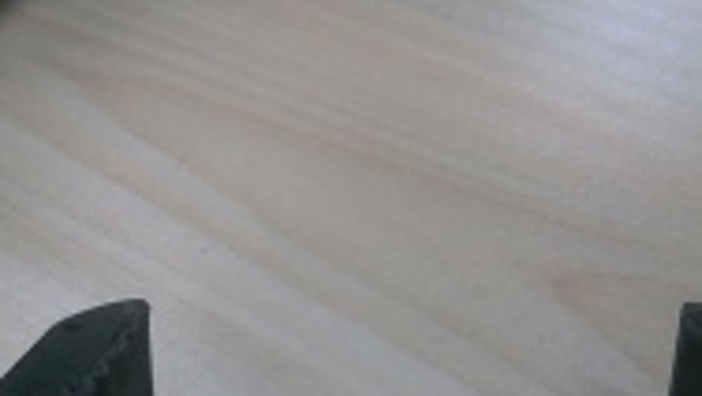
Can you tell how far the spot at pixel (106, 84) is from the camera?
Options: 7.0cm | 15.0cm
15.0cm
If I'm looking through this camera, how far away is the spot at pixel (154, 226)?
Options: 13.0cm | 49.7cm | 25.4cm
13.0cm
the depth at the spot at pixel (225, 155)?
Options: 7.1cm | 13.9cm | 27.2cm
13.9cm
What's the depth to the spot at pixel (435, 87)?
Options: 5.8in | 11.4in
5.8in
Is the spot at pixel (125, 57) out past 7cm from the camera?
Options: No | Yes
Yes
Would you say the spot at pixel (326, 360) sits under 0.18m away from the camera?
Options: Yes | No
Yes
